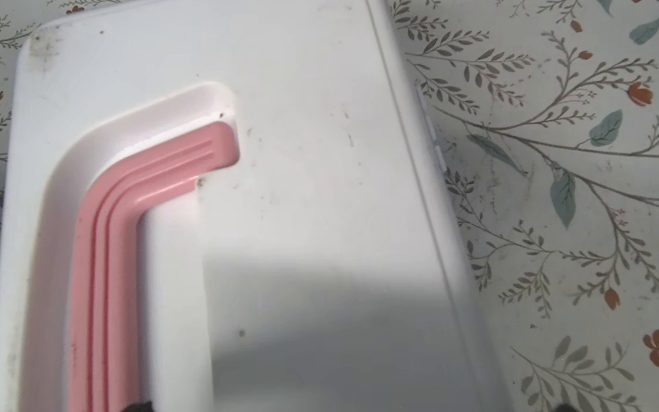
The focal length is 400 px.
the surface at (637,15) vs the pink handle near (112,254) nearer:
The pink handle near (112,254)
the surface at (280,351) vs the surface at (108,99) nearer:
The surface at (280,351)
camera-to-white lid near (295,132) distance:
12.4 cm
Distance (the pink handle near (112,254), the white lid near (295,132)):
6.6 cm
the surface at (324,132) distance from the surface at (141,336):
7.9 cm
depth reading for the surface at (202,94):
13.4 cm
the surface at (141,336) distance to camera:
12.1 cm
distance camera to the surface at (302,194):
11.8 cm
